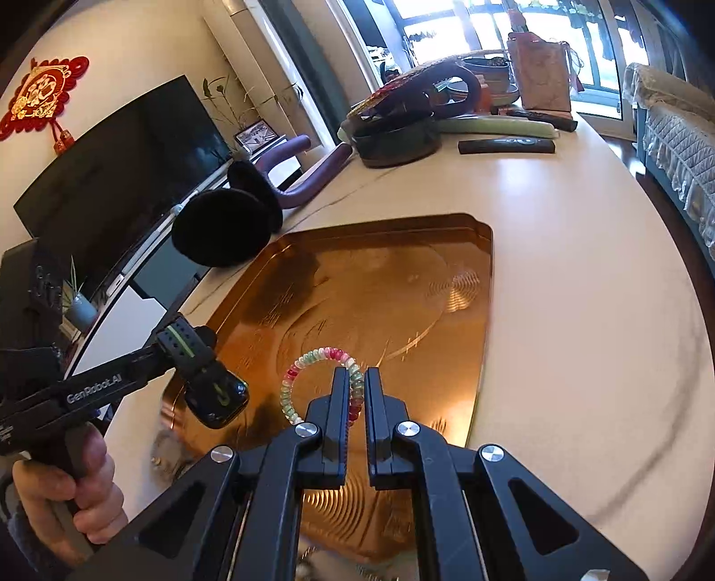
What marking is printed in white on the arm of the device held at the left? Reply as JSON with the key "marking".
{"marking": "GenRobot.AI"}
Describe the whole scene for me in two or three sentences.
A gripper reaches over a pale tabletop in a bright living room, with a hand holding another gripper device at the left. Various household items are spread over the tabletop. Behind it are a television, large windows and a piece of furniture with a quilted cover.
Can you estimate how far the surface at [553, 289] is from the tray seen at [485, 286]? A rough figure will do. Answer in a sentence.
The vector from the tray seen at [485, 286] to the surface at [553, 289] has a length of 5 cm.
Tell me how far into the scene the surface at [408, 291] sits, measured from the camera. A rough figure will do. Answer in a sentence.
From the viewpoint of this photo, the surface at [408, 291] is 20 cm away.
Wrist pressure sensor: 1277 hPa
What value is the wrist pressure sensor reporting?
The wrist pressure sensor is reporting 1277 hPa.
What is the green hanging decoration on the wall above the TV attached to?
It's red and gold, not green; it hangs on the wall.
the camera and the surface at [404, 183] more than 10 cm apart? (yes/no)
yes
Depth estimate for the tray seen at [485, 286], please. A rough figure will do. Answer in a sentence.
The camera sees the tray seen at [485, 286] at a depth of 18 cm.
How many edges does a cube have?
Twelve edges
